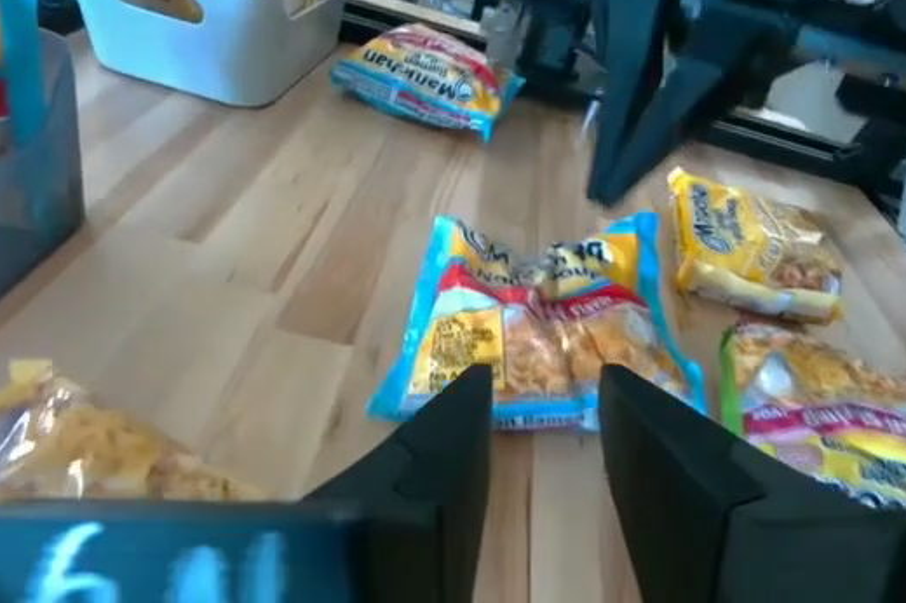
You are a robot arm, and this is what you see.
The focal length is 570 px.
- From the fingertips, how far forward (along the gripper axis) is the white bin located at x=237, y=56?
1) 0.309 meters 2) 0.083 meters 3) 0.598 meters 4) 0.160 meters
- 1
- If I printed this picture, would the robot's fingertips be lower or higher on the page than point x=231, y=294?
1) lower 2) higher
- 1
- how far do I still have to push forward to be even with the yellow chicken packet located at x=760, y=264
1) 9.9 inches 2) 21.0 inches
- 1
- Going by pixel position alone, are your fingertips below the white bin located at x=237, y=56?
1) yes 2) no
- 1
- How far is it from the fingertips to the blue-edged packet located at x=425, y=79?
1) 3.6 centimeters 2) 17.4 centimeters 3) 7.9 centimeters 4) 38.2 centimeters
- 4
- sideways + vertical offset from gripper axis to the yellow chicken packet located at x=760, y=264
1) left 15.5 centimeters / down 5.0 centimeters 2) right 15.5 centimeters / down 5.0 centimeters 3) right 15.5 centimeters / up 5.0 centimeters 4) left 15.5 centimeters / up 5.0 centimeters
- 2
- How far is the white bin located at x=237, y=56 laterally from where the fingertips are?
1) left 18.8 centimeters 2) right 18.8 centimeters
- 1
